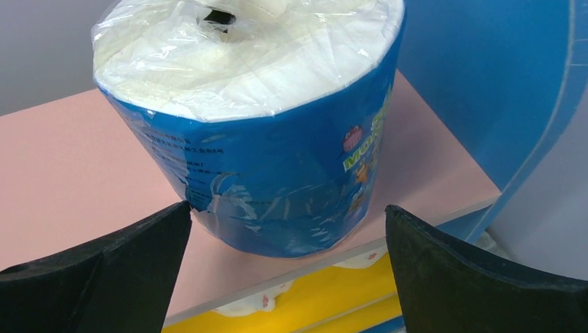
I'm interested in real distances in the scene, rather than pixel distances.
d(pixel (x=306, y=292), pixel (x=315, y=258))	5.2in
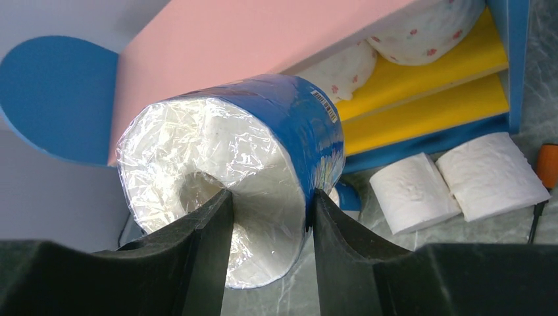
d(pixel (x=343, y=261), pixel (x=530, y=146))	20.8in
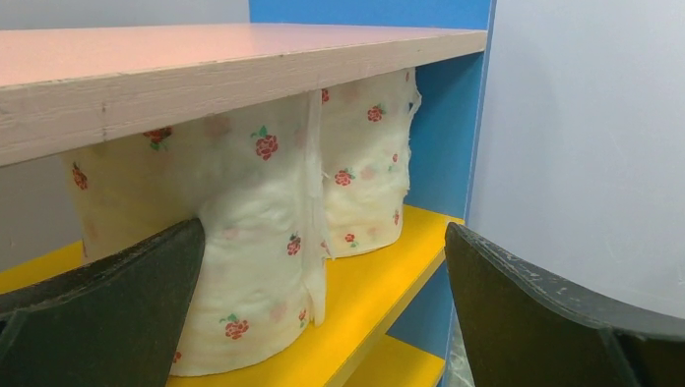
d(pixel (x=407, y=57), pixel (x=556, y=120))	14.9in
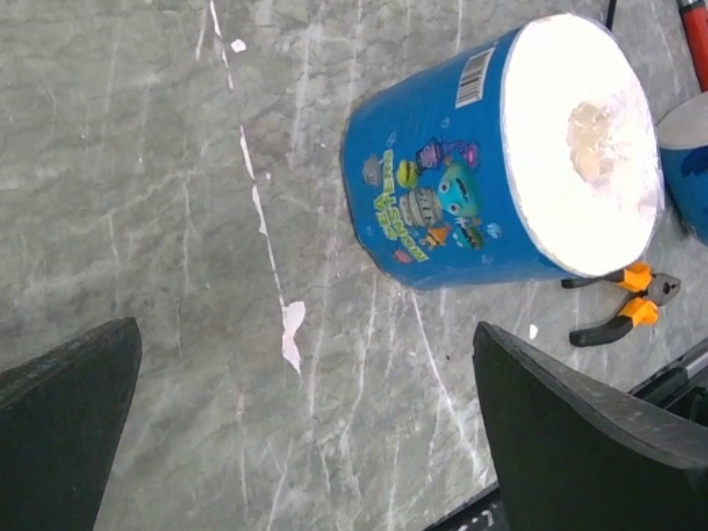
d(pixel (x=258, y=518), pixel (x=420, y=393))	4.2in
